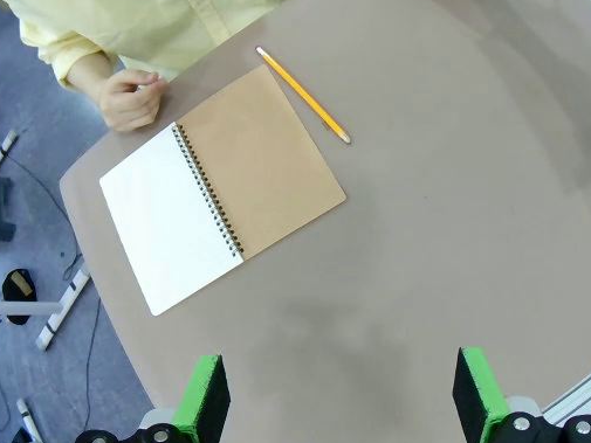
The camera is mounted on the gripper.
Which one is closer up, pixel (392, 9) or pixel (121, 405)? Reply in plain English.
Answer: Looks like pixel (392, 9).
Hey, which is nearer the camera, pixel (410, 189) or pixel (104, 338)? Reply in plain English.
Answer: Pixel (410, 189) is the nearer one.
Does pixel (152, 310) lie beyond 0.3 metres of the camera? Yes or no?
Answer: Yes.
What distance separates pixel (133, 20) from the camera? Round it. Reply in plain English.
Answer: Looks like 0.51 metres.
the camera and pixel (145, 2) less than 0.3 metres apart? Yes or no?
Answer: No.
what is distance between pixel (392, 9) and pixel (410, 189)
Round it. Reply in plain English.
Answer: 0.24 metres or so.
